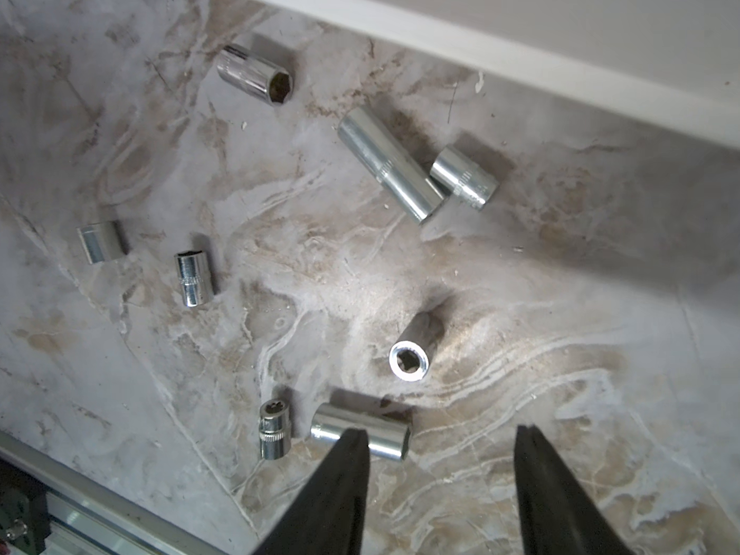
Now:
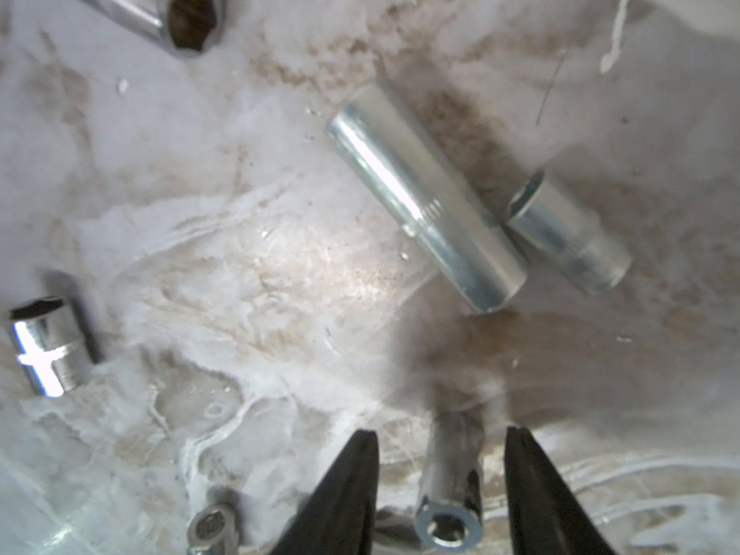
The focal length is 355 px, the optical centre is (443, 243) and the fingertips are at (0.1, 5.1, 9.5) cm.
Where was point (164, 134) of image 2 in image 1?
[262, 148]
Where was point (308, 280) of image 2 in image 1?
[334, 227]
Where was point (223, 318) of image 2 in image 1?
[287, 256]
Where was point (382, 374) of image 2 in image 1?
[378, 287]
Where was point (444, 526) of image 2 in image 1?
[407, 363]
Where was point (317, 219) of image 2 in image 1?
[338, 188]
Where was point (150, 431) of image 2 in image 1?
[241, 343]
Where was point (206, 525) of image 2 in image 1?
[271, 408]
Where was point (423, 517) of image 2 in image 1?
[395, 356]
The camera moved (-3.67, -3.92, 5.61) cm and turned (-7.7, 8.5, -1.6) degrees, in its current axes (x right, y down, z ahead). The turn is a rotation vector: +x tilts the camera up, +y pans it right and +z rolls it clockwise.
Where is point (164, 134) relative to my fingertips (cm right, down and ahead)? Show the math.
Match in image 1: (262, 148)
Lens distortion: small, but non-square pixels can throw off triangulation
Depth by eye ≈ 8.6 cm
Right of the camera = (x − centre x) × depth ÷ focal length = (164 − 443) × 8.6 ÷ 355 = -6.8 cm
Down from the camera = (y − centre y) × depth ÷ focal length = (134 − 243) × 8.6 ÷ 355 = -2.6 cm
Offset = (right, down, depth) − fingertips = (-6.8, -2.6, 8.6) − (0.1, 5.1, 9.5) = (-6.9, -7.7, -0.9) cm
If I closed now, would that point be between the fingertips? no
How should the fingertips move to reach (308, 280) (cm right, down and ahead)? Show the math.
Match in image 1: (334, 227)
Lens distortion: small
Without the rotation = (334, 227) rotated by (7.7, -8.5, 1.6) degrees = (272, 172)
Shift in y = 172 − 280 = -108 px
Pixels from centre = 172 − 243 = -71 px
Depth = (focal length × move down − pixels from centre × move ahead) ÷ shift = (355 × (-3.92) − (-71) × 5.61) ÷ (-108) = (-1391.6 − (-398.31)) ÷ (-108) = -993.29 ÷ (-108) = 9.2 cm
Right of the camera = (x − centre x) × depth ÷ focal length = (308 − 443) × 9.2 ÷ 355 = -3.5 cm
Down from the camera = (y − centre y) × depth ÷ focal length = (280 − 243) × 9.2 ÷ 355 = 1.0 cm
Offset = (right, down, depth) − fingertips = (-3.5, 1.0, 9.2) − (0.1, 5.1, 9.5) = (-3.6, -4.1, -0.3) cm
If I closed now, would that point be between the fingertips? no
